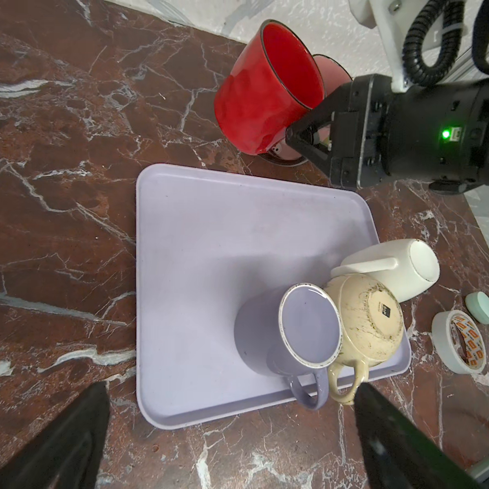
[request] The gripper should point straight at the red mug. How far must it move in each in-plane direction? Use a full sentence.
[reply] The end effector points straight at the red mug after shifting 27 mm right and 93 mm up.
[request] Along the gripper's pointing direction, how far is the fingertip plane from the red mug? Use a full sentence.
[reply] Only counting the approach direction, the red mug is forward of the fingertip plane by 213 mm.
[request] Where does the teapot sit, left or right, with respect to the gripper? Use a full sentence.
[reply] The lateral correction needed for the teapot is to the right.
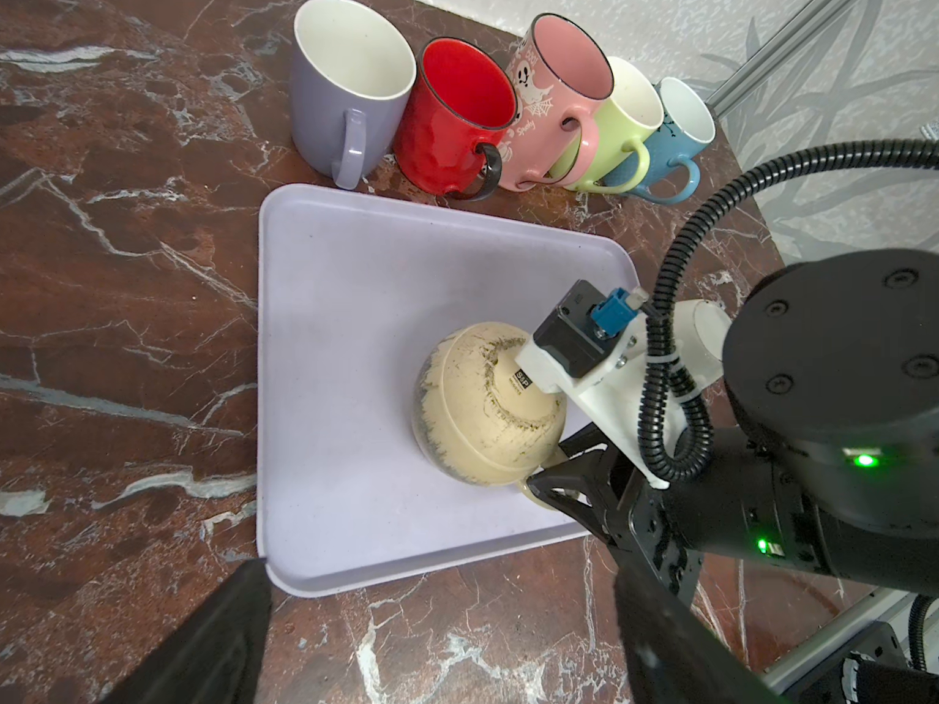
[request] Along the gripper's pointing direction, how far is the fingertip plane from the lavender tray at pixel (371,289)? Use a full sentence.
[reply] Only counting the approach direction, the lavender tray is forward of the fingertip plane by 252 mm.
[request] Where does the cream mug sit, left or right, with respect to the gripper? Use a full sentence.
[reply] The lateral correction needed for the cream mug is to the right.
